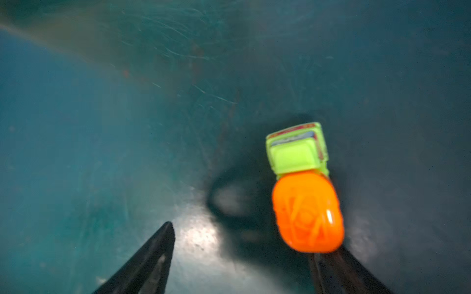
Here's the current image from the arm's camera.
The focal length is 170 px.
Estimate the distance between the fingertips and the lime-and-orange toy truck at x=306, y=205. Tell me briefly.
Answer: approx 4.7 centimetres
